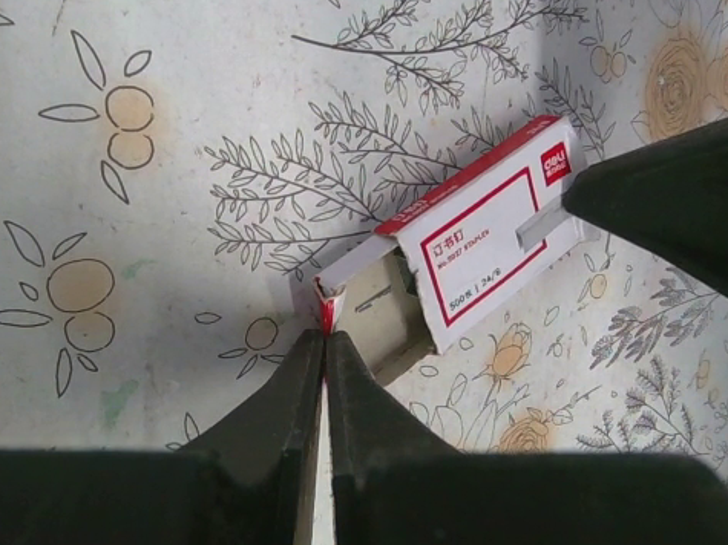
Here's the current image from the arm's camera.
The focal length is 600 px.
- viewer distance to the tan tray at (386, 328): 16.1 centimetres.
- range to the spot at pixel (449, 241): 15.3 centimetres.
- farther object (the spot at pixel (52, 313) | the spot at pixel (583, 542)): The spot at pixel (52, 313).
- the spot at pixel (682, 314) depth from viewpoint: 25.5 centimetres.
